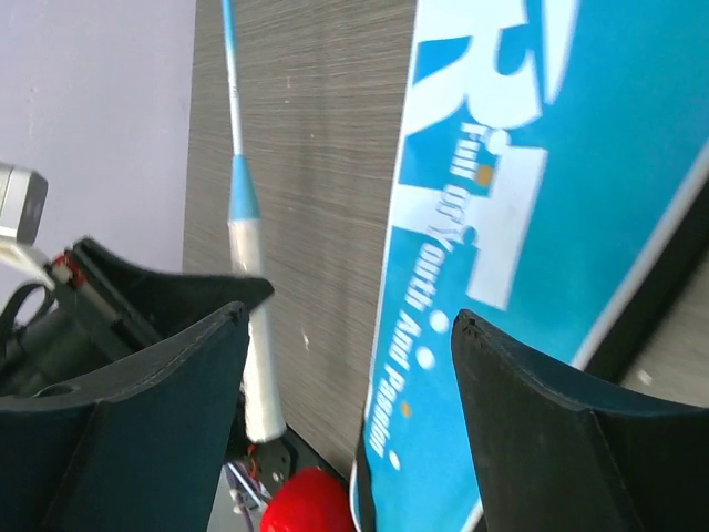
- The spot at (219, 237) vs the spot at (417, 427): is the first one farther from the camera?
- Yes.
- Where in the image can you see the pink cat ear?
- I can't tell, because I don't see any pink cat ear.
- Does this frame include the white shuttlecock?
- No.
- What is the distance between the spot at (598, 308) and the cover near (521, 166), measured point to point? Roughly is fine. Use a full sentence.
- Going straight from the spot at (598, 308) to the cover near (521, 166) covers 8 cm.
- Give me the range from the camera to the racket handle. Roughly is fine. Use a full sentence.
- Relative to the camera, the racket handle sits at a depth of 31 cm.
